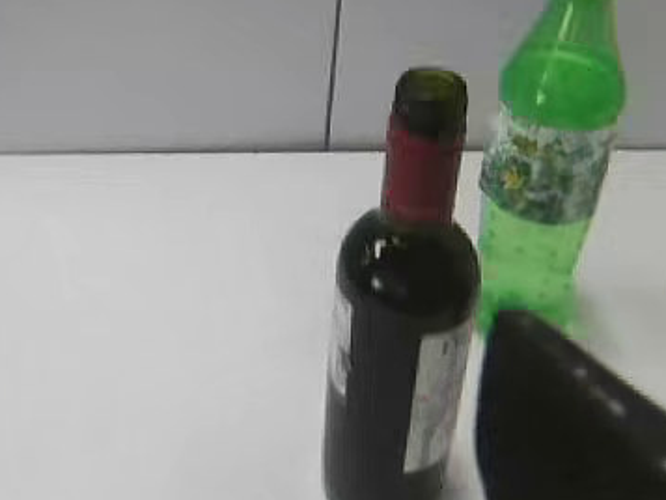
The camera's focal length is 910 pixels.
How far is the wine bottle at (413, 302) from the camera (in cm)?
35.6
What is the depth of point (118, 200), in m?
0.627
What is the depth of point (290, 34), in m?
0.670
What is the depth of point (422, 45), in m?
0.673
